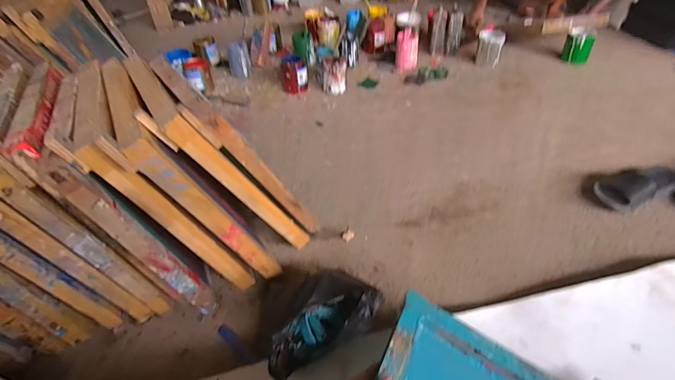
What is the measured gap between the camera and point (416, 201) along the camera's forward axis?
1.02 metres

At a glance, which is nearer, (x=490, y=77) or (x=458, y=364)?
(x=458, y=364)

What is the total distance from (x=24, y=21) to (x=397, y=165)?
45.48 inches

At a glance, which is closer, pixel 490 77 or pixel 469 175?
pixel 469 175

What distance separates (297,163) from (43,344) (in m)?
0.77

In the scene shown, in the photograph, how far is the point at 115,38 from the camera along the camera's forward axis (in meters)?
1.54

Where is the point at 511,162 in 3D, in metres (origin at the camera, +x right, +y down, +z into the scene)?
(0.539, -0.085, 1.130)

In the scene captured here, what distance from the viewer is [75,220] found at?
58.9 cm

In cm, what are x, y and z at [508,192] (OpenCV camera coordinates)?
(48.1, 0.8, 102.4)

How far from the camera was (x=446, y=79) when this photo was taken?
153.9 cm

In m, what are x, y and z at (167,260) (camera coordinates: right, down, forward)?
(-0.316, 0.130, 0.671)

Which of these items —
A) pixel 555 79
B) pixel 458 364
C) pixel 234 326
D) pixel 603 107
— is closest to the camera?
pixel 458 364

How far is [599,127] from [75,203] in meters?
1.46

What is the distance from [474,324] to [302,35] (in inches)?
54.11

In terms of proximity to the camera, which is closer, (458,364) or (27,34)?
(458,364)

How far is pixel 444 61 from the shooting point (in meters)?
1.68

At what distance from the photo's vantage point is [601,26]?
4.897 ft

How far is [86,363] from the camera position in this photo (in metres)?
0.73

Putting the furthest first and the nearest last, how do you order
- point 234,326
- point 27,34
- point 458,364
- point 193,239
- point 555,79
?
point 555,79 → point 27,34 → point 234,326 → point 193,239 → point 458,364

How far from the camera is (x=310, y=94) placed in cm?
147.8

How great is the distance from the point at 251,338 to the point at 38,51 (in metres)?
1.05

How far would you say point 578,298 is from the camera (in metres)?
0.74

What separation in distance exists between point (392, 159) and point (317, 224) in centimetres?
37.1
